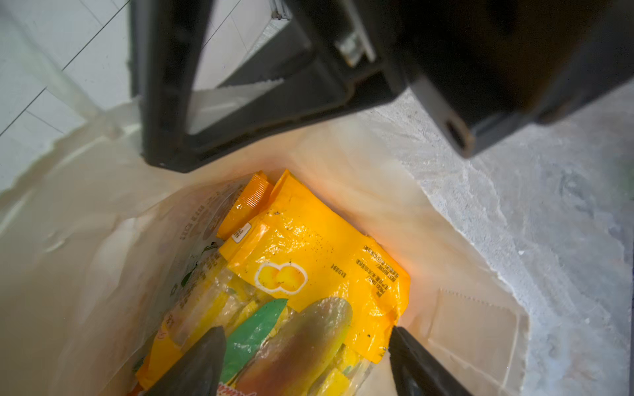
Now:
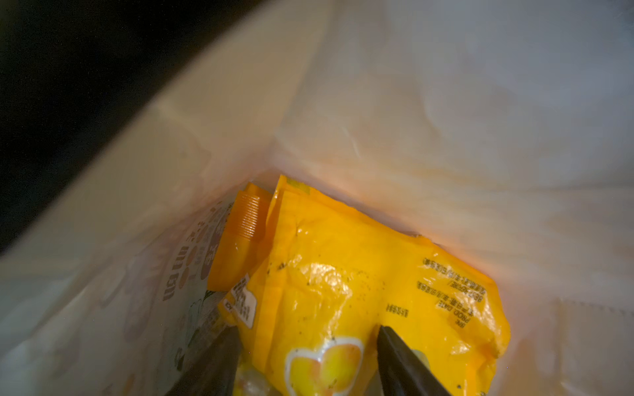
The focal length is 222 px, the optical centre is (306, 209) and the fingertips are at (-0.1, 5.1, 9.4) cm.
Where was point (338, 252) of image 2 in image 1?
[309, 219]
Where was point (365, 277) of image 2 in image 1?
[320, 238]
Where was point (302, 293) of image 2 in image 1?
[280, 232]
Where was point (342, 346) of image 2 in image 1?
[293, 268]
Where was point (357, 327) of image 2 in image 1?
[306, 264]
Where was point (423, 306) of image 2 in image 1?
[357, 275]
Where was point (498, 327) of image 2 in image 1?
[400, 299]
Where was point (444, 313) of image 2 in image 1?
[370, 285]
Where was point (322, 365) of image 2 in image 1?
[279, 272]
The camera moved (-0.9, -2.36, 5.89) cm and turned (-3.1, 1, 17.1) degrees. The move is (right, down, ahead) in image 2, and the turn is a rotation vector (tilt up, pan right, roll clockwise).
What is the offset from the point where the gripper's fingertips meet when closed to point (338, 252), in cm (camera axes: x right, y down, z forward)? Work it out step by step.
Same point in image 1: (309, 219)
Lens distortion: small
With the camera's turn undone = (309, 219) rotated by (3.1, -1, -17.1) degrees = (306, 206)
Disparity in y = 206 − 252 = -46 px
Pixels from centre = 206 − 209 = -3 px
Depth = (focal length × move down − pixels from centre × move ahead) / disparity = (222 × (-2.36) − (-3) × 5.89) / (-46) = (-523.92 − (-17.67)) / (-46) = -506.25 / (-46) = 11.0 cm
Right of the camera = (x − centre x) × depth / focal length = (338 − 306) × 11.0 / 222 = 1.6 cm
Down from the camera = (y − centre y) × depth / focal length = (252 − 209) × 11.0 / 222 = 2.1 cm
From the fingertips = (right, down, depth) − fingertips = (1.6, 2.1, 11.0) − (-0.1, 5.1, 9.4) = (1.7, -3.0, 1.6) cm
Is that point where the fingertips would close? no
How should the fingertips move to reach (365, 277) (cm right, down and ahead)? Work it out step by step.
Same point in image 1: (320, 238)
Lens distortion: small
With the camera's turn undone = (320, 238) rotated by (3.1, -1, -17.1) degrees = (322, 221)
Disparity in y = 221 − 277 = -56 px
Pixels from centre = 221 − 209 = 12 px
Depth = (focal length × move down − pixels from centre × move ahead) / disparity = (222 × (-2.36) − 12 × 5.89) / (-56) = (-523.92 − 70.68) / (-56) = -594.6 / (-56) = 10.6 cm
Right of the camera ≈ 2.8 cm
Down from the camera ≈ 3.0 cm
From the fingertips = (right, down, depth) − fingertips = (2.8, 3.0, 10.6) − (-0.1, 5.1, 9.4) = (2.9, -2.1, 1.2) cm
Is that point where the fingertips would close? no
